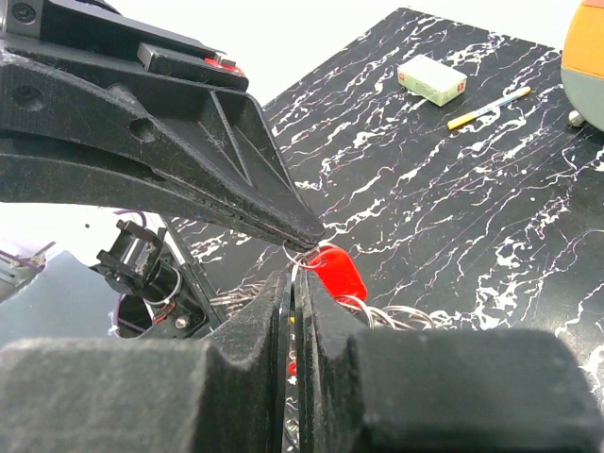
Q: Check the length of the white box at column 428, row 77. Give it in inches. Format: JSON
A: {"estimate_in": 4.7}
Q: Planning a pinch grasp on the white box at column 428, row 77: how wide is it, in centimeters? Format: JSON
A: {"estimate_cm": 6.2}
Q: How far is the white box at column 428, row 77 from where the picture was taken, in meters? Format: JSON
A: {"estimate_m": 0.634}
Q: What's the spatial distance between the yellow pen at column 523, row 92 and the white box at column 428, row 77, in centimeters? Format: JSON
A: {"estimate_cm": 15.0}
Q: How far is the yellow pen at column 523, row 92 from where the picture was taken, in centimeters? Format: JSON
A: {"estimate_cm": 59.0}
